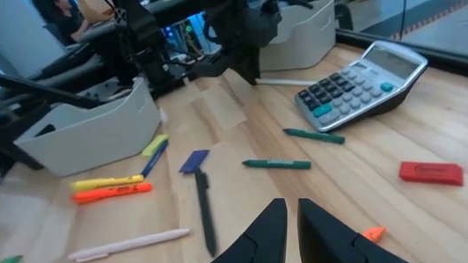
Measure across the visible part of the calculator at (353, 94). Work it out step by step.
Actual span ≈ 14.9 cm
Endpoints: (311, 123), (416, 53)
Span in pixels = √((416 − 311)² + (123 − 53)²) = 126 px
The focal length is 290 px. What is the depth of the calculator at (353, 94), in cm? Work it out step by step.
Distance = focal length × actual span / span in pixels = 290 × 14.9 / 126 = 34.3 cm
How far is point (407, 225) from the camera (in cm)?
22.4
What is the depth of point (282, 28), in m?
0.630
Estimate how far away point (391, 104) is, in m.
0.339
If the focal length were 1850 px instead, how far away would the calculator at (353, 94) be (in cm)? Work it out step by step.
Distance = focal length × actual span / span in pixels = 1850 × 14.9 / 126 = 218.8 cm
